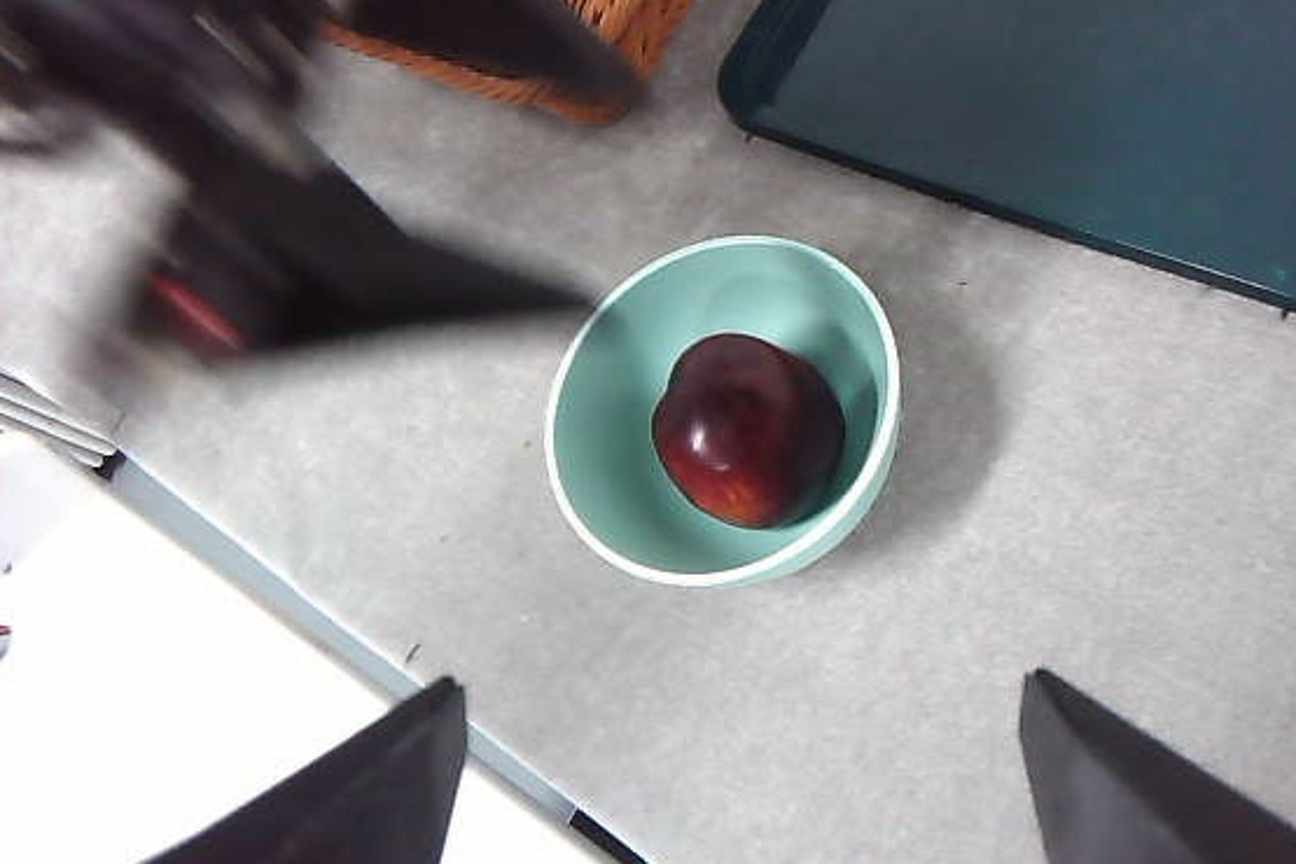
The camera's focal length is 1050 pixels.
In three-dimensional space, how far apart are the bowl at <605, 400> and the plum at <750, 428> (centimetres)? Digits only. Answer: 8.0
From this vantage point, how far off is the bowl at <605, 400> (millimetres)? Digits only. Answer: 379
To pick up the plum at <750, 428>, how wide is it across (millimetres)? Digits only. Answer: 63
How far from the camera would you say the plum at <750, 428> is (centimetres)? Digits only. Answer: 31.9
